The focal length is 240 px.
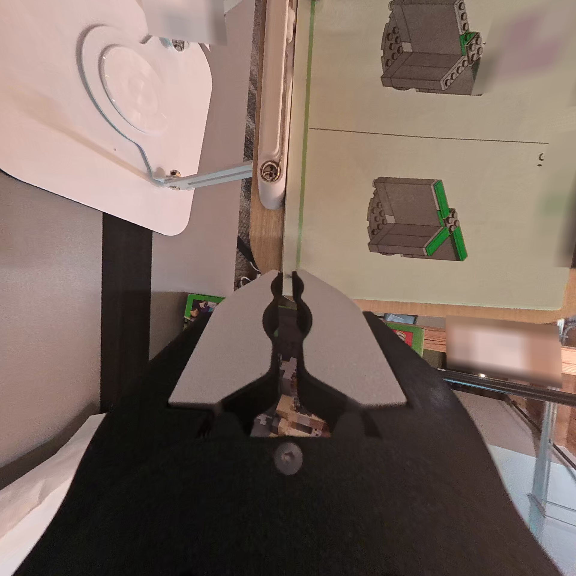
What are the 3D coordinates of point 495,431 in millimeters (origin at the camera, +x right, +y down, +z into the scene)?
(3120, 2161, 3630)

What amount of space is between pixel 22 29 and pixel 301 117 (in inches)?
7.61

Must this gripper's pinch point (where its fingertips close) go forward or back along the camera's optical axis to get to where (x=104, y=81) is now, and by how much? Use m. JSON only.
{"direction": "forward", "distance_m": 0.050}

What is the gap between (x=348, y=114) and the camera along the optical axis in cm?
13.9

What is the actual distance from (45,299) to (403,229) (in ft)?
0.852

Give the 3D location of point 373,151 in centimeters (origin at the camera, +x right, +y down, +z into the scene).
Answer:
(5.0, -8.0, 14.1)

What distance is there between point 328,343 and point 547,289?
166 mm

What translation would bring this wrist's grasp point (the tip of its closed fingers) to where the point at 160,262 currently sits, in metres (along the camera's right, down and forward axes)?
(-0.142, -0.019, 0.124)

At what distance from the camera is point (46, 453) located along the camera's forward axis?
193 millimetres

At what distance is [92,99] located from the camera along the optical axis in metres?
0.193

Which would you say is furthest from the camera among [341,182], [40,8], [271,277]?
[40,8]

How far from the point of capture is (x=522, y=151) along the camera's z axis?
141 millimetres

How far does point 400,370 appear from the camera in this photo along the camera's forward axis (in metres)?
0.072

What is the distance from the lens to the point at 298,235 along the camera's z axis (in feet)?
0.476

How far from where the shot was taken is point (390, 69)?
0.447ft

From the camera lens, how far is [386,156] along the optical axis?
0.463ft

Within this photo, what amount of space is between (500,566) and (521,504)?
18.017ft

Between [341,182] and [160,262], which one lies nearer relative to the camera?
[341,182]

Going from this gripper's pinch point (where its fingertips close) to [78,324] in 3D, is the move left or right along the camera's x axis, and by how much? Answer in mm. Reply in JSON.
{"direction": "left", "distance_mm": 177}

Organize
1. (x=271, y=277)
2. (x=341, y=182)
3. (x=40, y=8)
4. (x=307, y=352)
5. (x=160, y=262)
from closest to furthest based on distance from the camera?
(x=307, y=352) < (x=271, y=277) < (x=341, y=182) < (x=40, y=8) < (x=160, y=262)

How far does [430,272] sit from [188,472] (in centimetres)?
15.5

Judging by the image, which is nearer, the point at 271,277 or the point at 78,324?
the point at 271,277

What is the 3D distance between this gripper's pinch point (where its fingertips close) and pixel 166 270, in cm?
19.2

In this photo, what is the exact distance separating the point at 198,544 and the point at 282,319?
226 millimetres

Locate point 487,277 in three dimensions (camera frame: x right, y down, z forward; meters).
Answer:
(0.124, -0.006, 0.150)

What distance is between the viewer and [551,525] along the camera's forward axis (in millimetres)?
3029

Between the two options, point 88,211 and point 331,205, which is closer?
point 331,205
